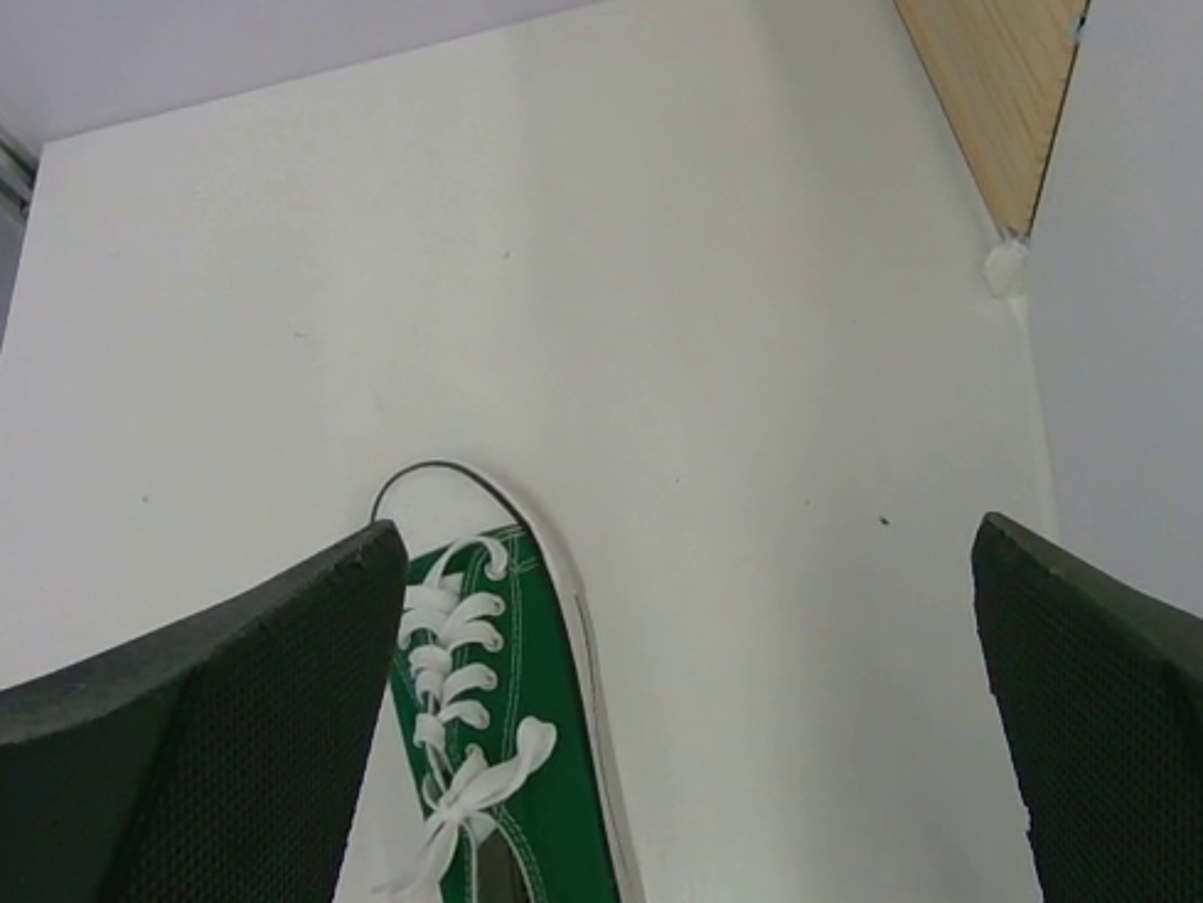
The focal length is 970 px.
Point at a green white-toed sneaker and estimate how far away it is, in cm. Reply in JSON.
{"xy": [527, 862], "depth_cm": 35.5}
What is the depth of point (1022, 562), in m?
0.126
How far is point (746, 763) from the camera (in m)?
0.416
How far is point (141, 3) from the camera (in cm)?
60.3
